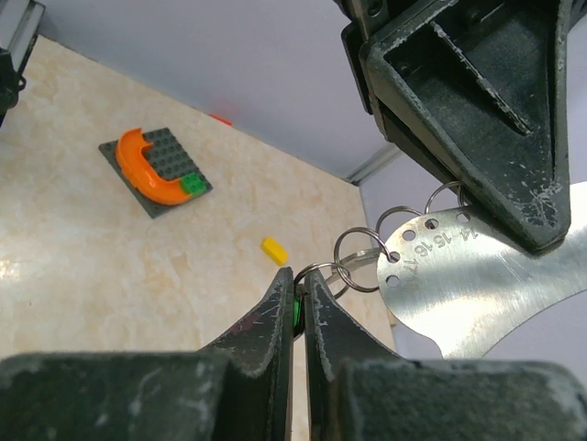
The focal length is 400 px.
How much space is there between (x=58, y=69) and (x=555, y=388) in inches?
28.11

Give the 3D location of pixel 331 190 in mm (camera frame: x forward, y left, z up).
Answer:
(918, -89, 69)

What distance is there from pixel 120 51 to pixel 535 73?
28.88 inches

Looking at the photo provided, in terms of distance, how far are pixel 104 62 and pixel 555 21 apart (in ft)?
2.478

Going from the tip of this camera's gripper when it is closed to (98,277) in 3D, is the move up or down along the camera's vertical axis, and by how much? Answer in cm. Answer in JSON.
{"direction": "down", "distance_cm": 4.8}

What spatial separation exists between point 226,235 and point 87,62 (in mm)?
350

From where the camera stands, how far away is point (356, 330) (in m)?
0.089

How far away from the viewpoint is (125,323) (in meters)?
0.479

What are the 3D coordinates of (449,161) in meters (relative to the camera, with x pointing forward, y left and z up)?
(0.126, -0.051, 0.019)

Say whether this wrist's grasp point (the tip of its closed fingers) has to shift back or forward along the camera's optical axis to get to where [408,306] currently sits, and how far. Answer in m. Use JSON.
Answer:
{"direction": "back", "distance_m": 0.030}

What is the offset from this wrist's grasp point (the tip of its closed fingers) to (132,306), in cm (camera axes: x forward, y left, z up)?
(34.5, 20.0, -8.4)

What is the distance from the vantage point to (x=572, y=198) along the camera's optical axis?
0.124m

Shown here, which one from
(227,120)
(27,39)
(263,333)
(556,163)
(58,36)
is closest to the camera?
(263,333)

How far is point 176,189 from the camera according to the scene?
595 millimetres

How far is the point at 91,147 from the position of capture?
0.567 meters

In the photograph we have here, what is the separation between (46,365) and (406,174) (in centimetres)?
95.1

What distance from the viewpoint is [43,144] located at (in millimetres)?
524

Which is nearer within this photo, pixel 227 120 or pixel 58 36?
pixel 58 36

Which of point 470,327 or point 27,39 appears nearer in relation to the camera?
point 470,327

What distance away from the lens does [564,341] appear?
591mm

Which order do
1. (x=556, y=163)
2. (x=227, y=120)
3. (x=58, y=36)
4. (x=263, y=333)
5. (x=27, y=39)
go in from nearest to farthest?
(x=263, y=333) < (x=556, y=163) < (x=27, y=39) < (x=58, y=36) < (x=227, y=120)

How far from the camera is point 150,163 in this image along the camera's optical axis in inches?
23.11

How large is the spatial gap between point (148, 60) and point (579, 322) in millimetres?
839

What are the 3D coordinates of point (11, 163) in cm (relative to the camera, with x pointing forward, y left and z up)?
(48.7, 33.7, 6.7)

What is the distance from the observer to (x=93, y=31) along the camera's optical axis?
66.9cm

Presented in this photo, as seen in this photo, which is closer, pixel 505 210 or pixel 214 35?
pixel 505 210

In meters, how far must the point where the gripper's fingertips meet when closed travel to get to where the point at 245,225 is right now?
0.543
